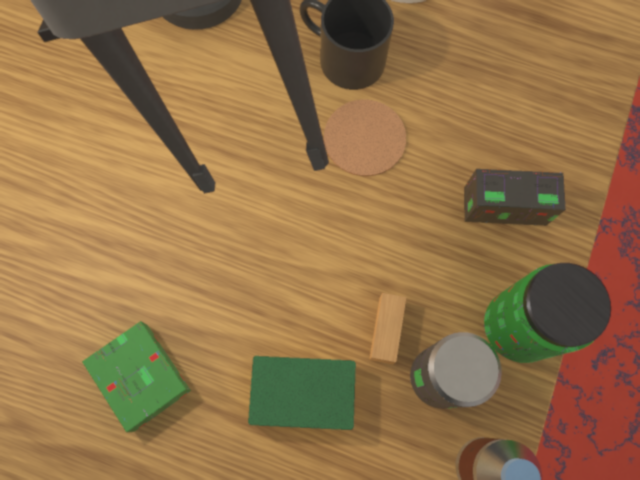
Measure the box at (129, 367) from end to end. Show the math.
True size: about 9.0 cm
Edges: (112, 341), (159, 412)
Size in the image = sqrt((159 - 112)^2 + (412 - 341)^2) = 85 px
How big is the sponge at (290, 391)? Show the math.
True size: about 10.5 cm
Edges: (250, 390), (354, 395)
Size in the image = sqrt((354 - 250)^2 + (395 - 390)^2) = 104 px
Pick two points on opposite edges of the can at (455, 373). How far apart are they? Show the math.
True size: about 6.5 cm
Edges: (452, 334), (458, 407)
Size in the image = sqrt((458 - 452)^2 + (407 - 334)^2) = 73 px
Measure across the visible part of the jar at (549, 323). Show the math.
True size: about 8.1 cm
Edges: (535, 269), (558, 355)
Size in the image = sqrt((558 - 535)^2 + (355 - 269)^2) = 89 px
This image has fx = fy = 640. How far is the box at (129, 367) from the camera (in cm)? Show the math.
Depth = focal length * true size / size in the image = 640 * 9.0 / 85 = 67.8 cm
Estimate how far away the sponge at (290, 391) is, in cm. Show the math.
Depth = focal length * true size / size in the image = 640 * 10.5 / 104 = 64.6 cm
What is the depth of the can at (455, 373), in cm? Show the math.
Depth = focal length * true size / size in the image = 640 * 6.5 / 73 = 57.0 cm
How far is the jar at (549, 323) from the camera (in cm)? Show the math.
Depth = focal length * true size / size in the image = 640 * 8.1 / 89 = 58.2 cm
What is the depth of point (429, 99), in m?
0.782
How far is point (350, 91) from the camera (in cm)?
78.4
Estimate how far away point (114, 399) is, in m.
0.653
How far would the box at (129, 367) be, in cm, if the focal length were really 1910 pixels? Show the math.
Depth = focal length * true size / size in the image = 1910 * 9.0 / 85 = 202.2 cm
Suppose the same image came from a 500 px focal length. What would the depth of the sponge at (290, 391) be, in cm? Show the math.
Depth = focal length * true size / size in the image = 500 * 10.5 / 104 = 50.5 cm
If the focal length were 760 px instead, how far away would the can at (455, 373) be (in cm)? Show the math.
Depth = focal length * true size / size in the image = 760 * 6.5 / 73 = 67.7 cm
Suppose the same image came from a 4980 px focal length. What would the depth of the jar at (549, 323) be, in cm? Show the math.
Depth = focal length * true size / size in the image = 4980 * 8.1 / 89 = 453.2 cm
